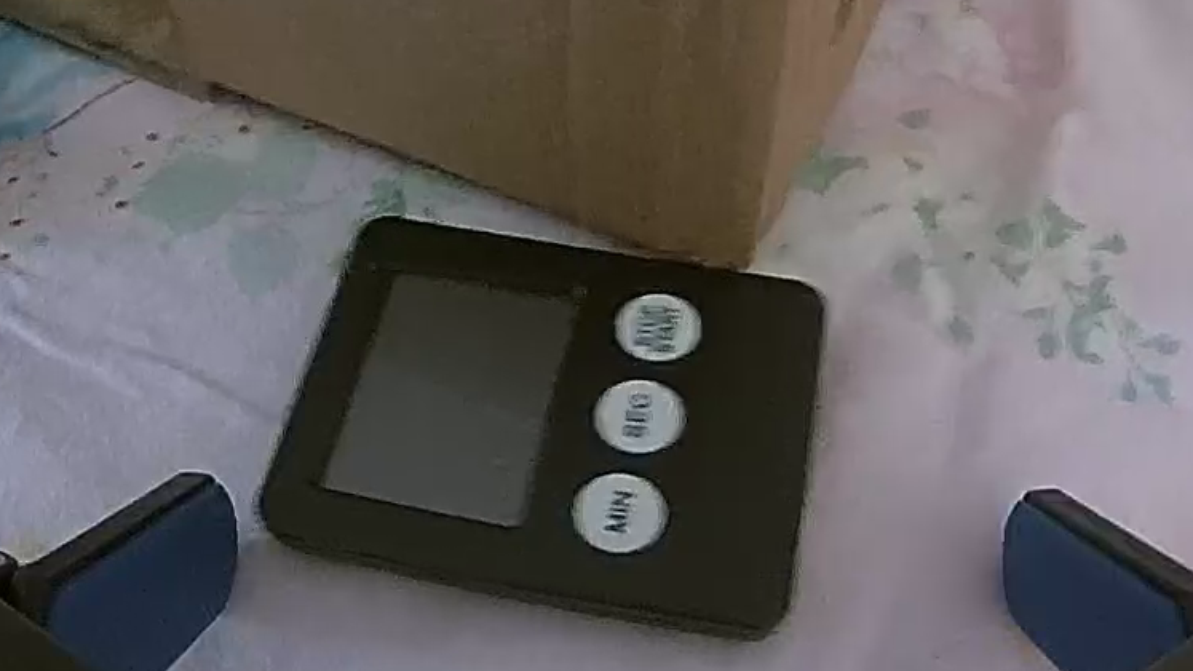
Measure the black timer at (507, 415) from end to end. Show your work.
Physical size: about 6.8 cm
Edges: (301, 382), (807, 465)
Apparent size = sqrt((807 - 301)^2 + (465 - 382)^2) = 513 px
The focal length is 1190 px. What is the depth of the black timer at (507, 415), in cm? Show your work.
Depth = focal length * physical size / apparent size = 1190 * 6.8 / 513 = 15.8 cm
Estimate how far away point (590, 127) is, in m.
0.155
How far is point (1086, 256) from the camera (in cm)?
18.0
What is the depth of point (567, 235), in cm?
17.7
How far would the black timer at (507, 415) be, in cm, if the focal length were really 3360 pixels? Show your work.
Depth = focal length * physical size / apparent size = 3360 * 6.8 / 513 = 44.5 cm
